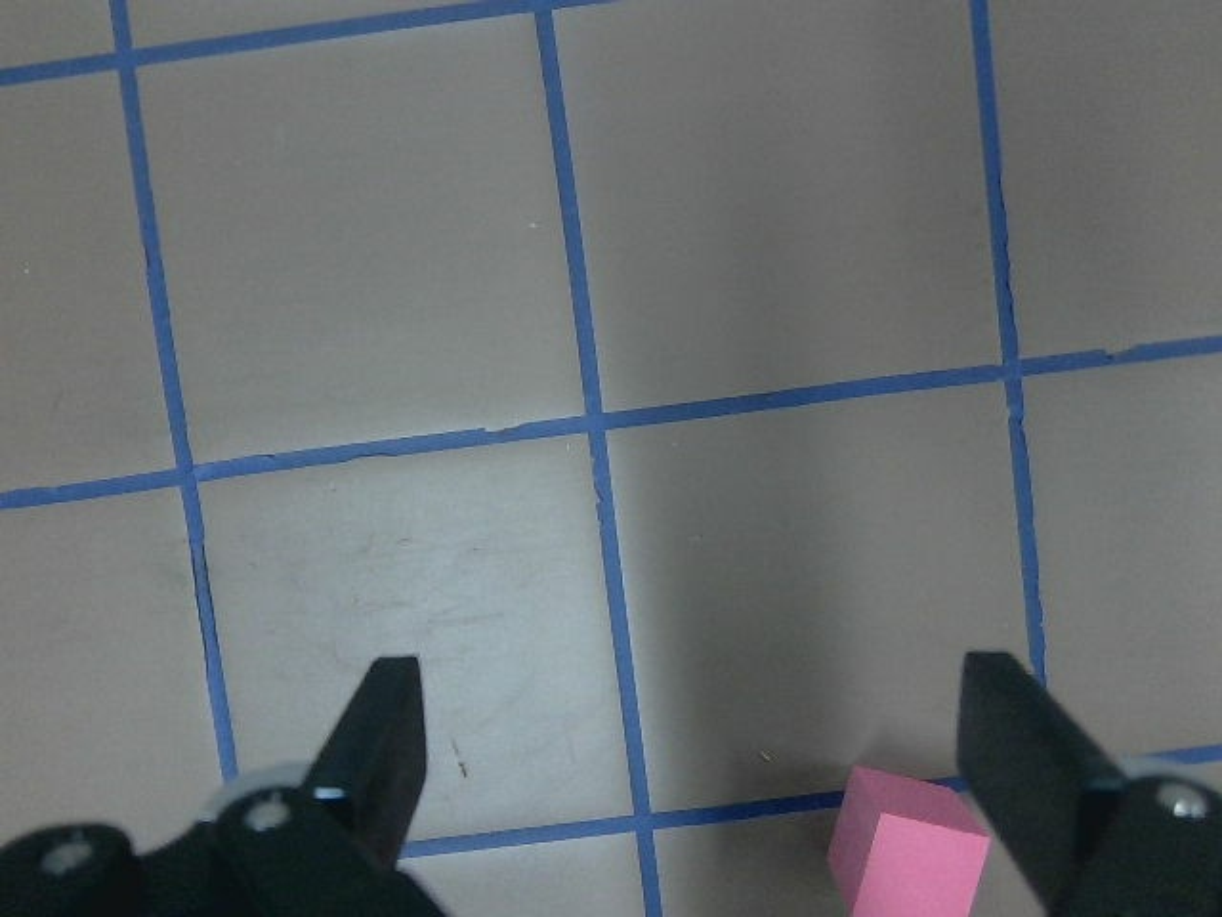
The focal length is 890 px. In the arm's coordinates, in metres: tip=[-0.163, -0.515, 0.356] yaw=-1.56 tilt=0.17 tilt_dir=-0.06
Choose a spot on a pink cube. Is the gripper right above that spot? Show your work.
Pink cube: at (909, 849)
Where the gripper would land: (655, 499)
Offset right in the picture ~ 0.129 m
Offset up in the picture ~ -0.179 m
Picture right, in the arm's axes = (cos(yaw), sin(yaw)) = (cos(-1.56), sin(-1.56)) = (0.011, -1.000)
Picture up, in the arm's axes = (-sin(yaw), cos(yaw)) = (1.000, 0.011)
Move = offset right * picture right + offset up * picture up = 0.129 * (0.011, -1.000) + (-0.179) * (1.000, 0.011) = (-0.178, -0.131) m
New position = tip + move = (-0.163, -0.515) + (-0.178, -0.131) = (-0.341, -0.646) m
Length of the move = sqrt((-0.178)**2 + (-0.131)**2) = 0.221 m
Lined up (within 0.02 m)? 0.221 >= 0.02, so no
